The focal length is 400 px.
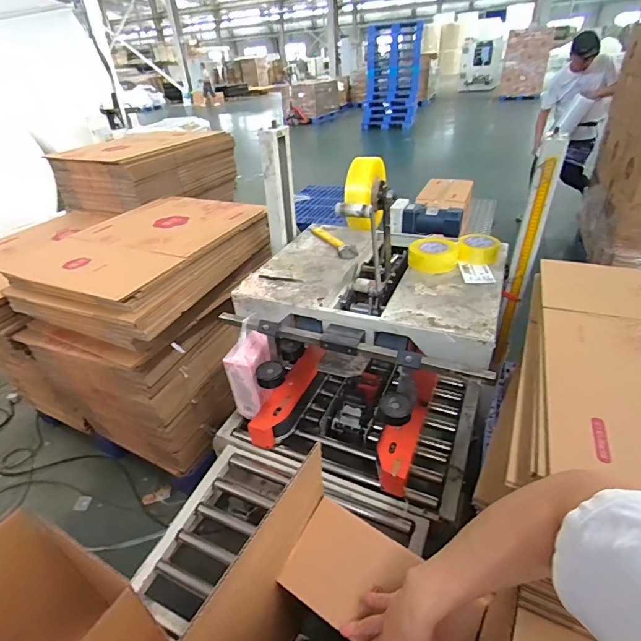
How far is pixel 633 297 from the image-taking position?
88.2 cm

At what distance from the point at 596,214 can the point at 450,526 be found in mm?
2164

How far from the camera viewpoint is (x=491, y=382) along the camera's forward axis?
833 mm

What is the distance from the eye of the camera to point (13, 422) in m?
1.939

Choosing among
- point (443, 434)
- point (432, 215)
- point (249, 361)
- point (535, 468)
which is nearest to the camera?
point (535, 468)

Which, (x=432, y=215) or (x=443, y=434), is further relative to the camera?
(x=432, y=215)

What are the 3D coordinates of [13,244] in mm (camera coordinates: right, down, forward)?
(-1194, -297, 1546)

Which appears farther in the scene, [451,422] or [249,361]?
[451,422]

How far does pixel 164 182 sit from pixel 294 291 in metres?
1.000

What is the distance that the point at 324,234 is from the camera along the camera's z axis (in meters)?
1.321

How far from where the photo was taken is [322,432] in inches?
47.89

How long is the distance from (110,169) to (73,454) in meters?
1.219

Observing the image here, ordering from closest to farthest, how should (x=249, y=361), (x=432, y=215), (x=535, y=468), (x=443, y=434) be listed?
(x=535, y=468)
(x=249, y=361)
(x=443, y=434)
(x=432, y=215)

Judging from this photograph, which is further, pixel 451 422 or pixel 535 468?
pixel 451 422

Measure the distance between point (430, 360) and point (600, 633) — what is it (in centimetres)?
61.0

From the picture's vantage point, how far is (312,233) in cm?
135.0

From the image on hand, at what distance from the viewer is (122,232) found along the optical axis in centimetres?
132.7

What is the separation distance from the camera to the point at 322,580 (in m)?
0.548

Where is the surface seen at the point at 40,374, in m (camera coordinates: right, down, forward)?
(-1.050, 0.201, 1.491)

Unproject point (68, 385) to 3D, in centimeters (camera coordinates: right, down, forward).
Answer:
(-88.8, 22.8, 140.2)

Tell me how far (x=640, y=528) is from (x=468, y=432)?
3.089 feet

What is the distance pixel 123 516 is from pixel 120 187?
1236 millimetres

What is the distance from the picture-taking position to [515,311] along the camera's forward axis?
1110mm
